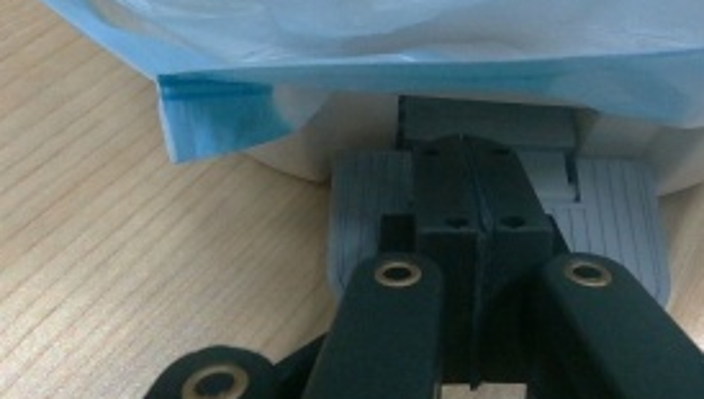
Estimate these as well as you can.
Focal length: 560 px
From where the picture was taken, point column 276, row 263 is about 0.126 m away.
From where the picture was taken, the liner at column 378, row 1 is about 0.069 m away.
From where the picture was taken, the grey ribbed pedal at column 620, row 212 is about 0.091 m away.
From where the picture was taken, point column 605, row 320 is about 0.061 m away.
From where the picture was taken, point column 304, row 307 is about 0.120 m away.
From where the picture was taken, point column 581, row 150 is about 0.096 m away.
